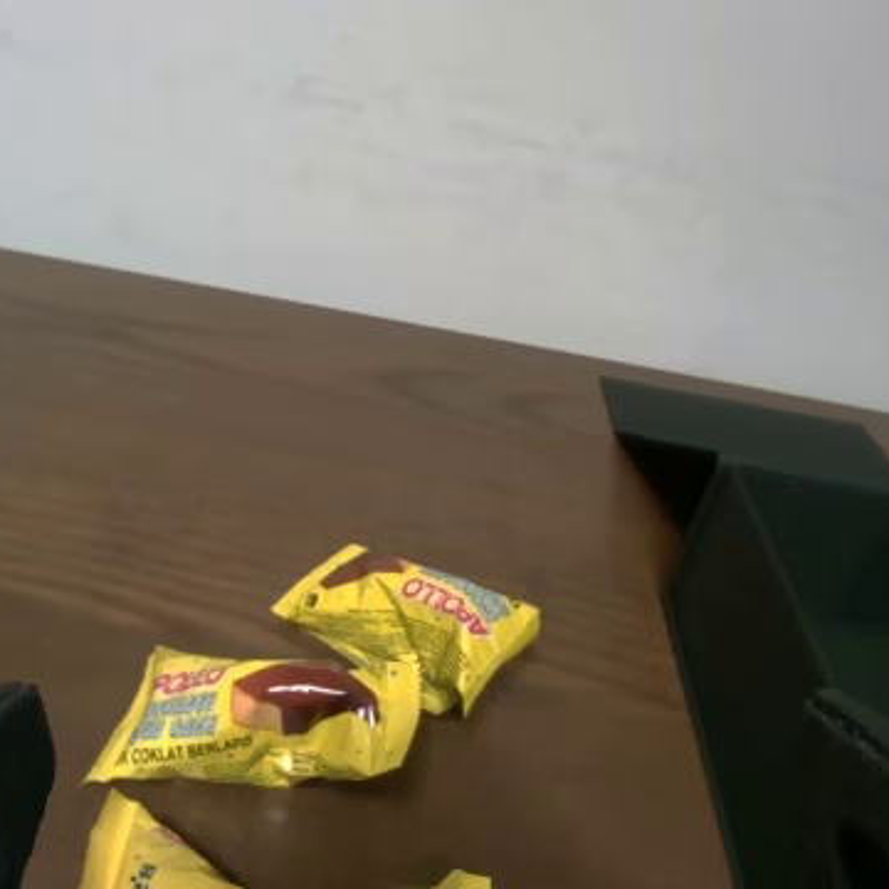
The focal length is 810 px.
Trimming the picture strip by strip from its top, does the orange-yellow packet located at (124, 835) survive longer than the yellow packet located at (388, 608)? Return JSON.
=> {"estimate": "yes"}
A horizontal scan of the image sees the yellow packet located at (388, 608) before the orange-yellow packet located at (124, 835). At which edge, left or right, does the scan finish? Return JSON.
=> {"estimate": "left"}
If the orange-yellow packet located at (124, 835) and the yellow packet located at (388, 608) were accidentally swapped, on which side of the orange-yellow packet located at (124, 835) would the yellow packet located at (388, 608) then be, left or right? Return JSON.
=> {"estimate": "left"}
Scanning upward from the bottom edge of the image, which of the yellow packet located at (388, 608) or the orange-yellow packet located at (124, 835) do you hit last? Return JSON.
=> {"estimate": "the yellow packet"}
